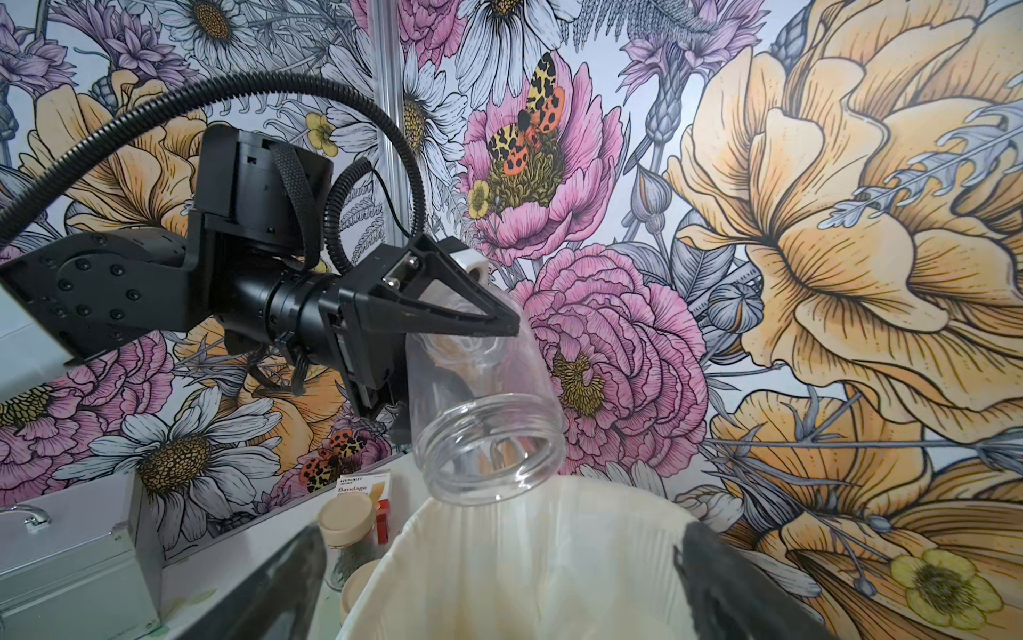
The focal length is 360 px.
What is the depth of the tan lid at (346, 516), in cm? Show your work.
Actual span ≈ 7.4 cm
Edge pixels: (339, 495), (356, 541)
Span in pixels = √((356 − 339)² + (541 − 495)²) = 49 px
Distance from the camera = focal length × actual span / span in pixels = 360 × 7.4 / 49 = 54.4 cm
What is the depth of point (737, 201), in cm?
35.8
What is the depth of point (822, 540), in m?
0.357
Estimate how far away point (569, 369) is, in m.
0.538
